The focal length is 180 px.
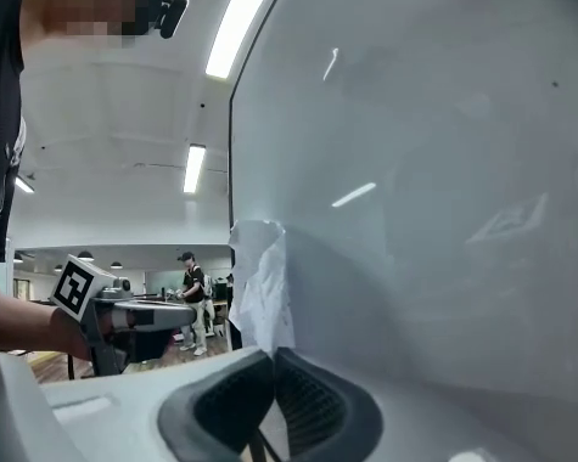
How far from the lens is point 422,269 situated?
76mm

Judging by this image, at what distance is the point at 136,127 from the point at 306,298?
12.050ft

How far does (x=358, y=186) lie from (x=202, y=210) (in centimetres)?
436.2

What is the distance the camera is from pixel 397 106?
8.9 cm

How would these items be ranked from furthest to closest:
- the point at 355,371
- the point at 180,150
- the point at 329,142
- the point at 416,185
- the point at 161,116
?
1. the point at 180,150
2. the point at 161,116
3. the point at 329,142
4. the point at 355,371
5. the point at 416,185

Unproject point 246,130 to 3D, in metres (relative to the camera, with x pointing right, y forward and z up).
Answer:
(-0.084, 0.352, 0.206)

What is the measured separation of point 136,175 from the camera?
3.074 metres

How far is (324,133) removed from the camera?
0.145m

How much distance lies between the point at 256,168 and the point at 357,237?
0.224m

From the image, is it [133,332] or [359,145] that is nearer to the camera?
[359,145]

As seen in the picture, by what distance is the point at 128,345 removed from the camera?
0.161 meters

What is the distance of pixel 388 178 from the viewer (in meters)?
0.096

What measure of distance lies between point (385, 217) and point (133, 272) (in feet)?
17.435

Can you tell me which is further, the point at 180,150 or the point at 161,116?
the point at 180,150

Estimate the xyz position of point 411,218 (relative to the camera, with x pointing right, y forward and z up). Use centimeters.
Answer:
(6.1, 8.4, 0.8)

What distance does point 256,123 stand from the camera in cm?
30.0

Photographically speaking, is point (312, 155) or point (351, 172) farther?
point (312, 155)

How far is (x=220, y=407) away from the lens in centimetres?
5.2

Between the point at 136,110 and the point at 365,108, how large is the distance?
3441mm

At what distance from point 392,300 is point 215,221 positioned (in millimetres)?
4403

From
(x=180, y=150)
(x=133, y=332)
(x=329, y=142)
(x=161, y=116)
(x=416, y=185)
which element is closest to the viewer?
(x=416, y=185)

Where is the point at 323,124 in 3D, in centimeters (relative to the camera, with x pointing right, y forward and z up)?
(2.9, 14.7, 9.0)

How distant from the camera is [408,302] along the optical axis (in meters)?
0.080
